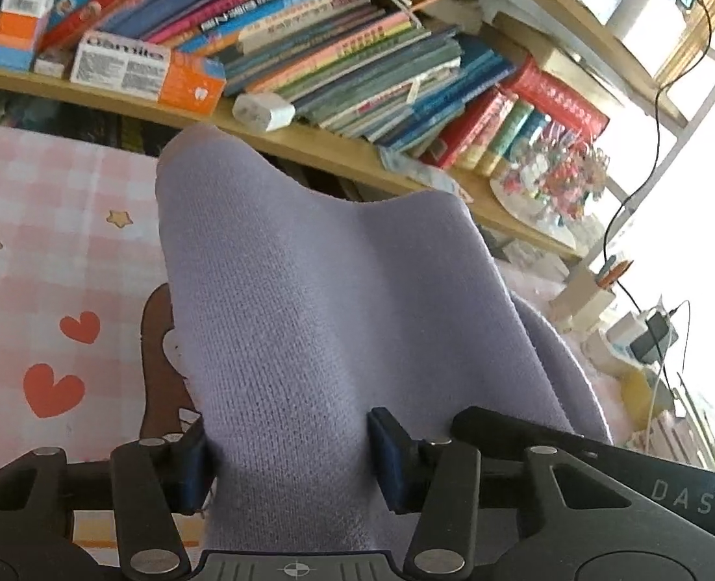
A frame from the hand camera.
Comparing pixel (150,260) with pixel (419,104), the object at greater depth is pixel (419,104).
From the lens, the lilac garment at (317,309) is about 5.4 inches away.
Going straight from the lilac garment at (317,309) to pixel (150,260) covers 8.7 inches.
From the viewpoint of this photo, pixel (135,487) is 2.9 inches away.
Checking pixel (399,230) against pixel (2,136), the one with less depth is pixel (399,230).
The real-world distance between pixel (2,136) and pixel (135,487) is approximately 15.6 inches.
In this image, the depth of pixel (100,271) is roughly 11.2 inches.
